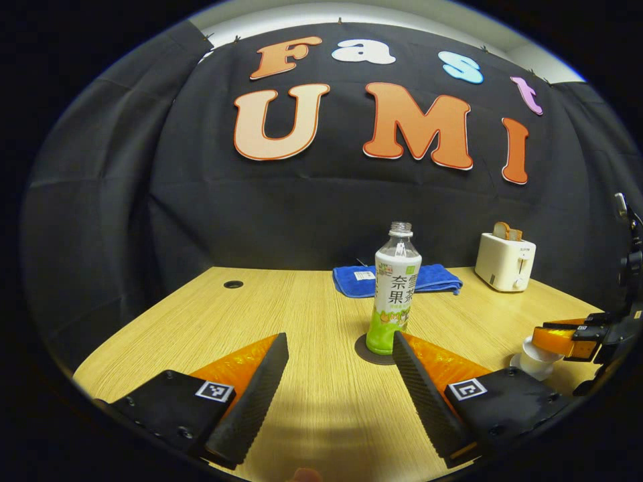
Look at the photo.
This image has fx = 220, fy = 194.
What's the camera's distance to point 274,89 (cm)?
50.5 centimeters
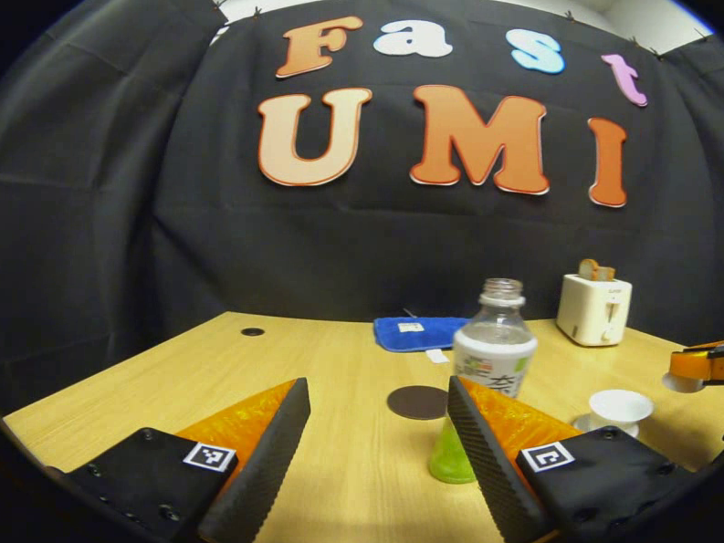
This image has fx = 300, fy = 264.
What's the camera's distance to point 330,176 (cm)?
66.9 centimeters
